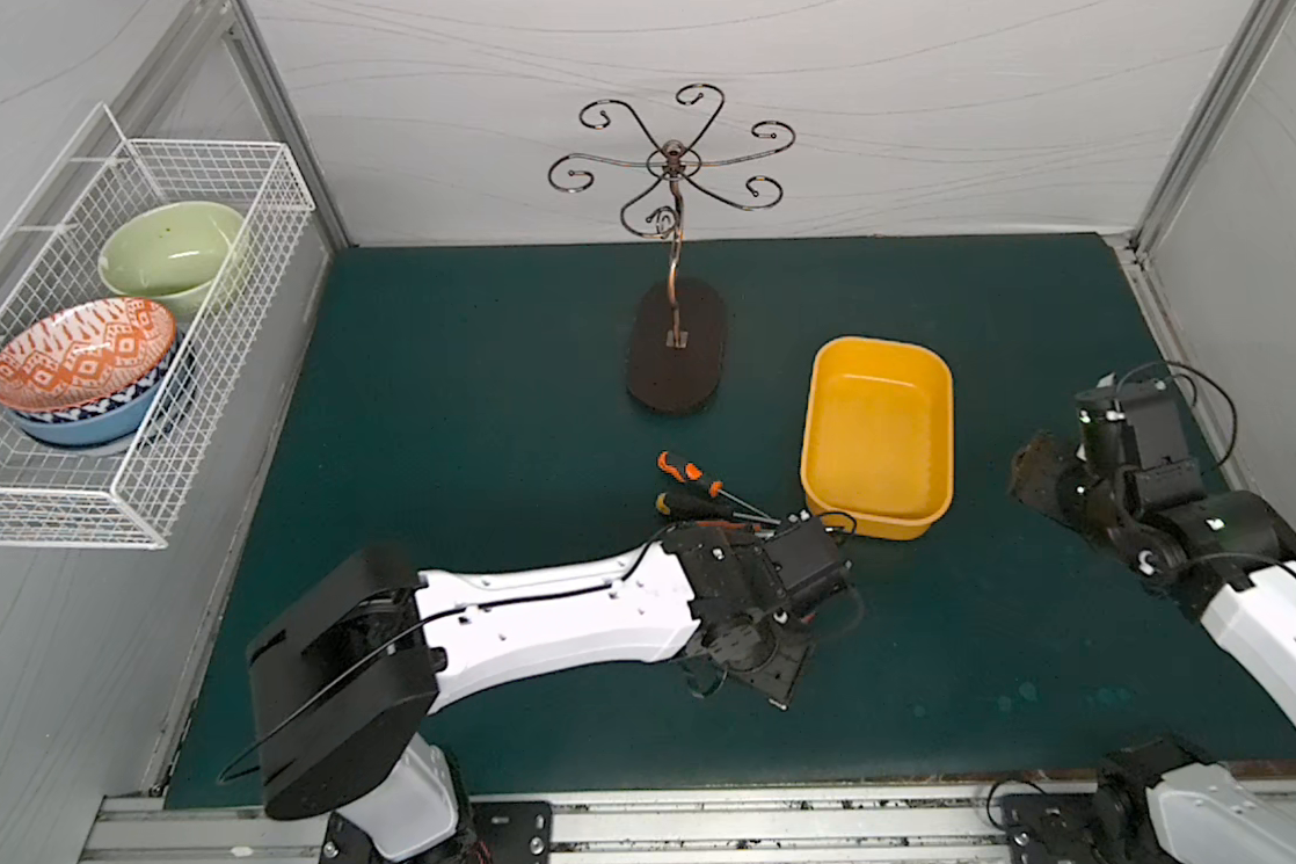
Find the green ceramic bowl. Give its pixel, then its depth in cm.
(174, 252), 75.0 cm
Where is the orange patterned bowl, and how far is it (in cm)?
(109, 345), 65.7 cm
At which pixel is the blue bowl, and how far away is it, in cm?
(116, 418), 58.3 cm
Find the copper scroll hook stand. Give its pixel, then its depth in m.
(655, 210), 0.796 m
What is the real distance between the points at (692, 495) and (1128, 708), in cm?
48.6
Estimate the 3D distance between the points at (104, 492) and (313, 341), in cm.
60.6
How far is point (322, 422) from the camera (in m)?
1.042
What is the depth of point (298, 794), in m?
0.426
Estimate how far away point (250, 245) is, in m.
0.714
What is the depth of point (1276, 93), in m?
0.999
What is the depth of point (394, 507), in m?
0.933
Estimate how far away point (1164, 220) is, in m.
1.213
